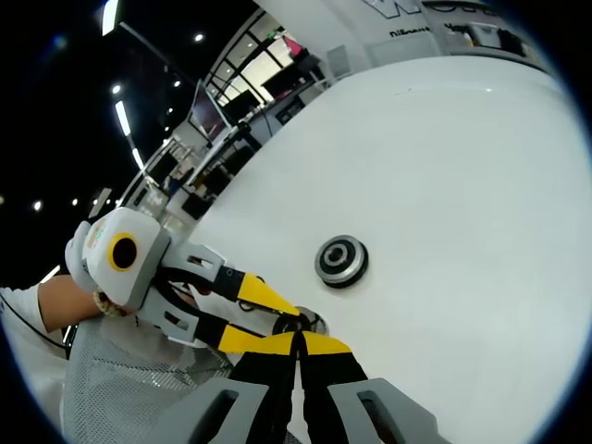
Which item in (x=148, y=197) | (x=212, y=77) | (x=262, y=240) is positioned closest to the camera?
(x=262, y=240)

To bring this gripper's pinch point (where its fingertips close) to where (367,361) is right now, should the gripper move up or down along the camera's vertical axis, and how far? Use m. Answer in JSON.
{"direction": "down", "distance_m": 0.024}

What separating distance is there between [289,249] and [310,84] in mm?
2239

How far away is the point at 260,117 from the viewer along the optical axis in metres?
1.648

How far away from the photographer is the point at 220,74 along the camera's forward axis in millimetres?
2391

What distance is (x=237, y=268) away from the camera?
0.845 feet

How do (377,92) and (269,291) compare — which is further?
(377,92)

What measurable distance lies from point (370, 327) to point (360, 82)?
2.532ft

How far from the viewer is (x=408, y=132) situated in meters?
0.218

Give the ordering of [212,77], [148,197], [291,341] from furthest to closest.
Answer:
[148,197], [212,77], [291,341]

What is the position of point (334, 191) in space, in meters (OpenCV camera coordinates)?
(0.044, -0.052, 0.234)

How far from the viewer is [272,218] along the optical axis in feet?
0.918

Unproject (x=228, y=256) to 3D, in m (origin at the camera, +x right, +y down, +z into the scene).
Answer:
(-0.108, 0.035, 0.291)

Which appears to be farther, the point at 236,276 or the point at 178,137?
the point at 178,137

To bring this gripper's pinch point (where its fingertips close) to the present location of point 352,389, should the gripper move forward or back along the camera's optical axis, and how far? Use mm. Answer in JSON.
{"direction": "back", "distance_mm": 75}

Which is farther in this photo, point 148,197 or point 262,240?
point 148,197

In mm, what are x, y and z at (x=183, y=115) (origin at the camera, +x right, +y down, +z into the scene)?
(-2369, -2458, 2971)

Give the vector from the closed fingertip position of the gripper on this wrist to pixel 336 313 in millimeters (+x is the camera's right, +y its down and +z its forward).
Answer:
(26, 0, 17)

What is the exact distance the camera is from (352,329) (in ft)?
0.414

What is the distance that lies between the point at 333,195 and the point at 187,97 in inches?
165.28

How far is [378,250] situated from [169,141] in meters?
4.470

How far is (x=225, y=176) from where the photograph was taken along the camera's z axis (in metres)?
2.433

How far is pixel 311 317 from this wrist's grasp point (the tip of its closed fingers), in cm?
1.2

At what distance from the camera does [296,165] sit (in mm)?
347

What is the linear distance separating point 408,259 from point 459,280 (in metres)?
0.045

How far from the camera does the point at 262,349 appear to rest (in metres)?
0.078

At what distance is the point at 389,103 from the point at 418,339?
414 millimetres
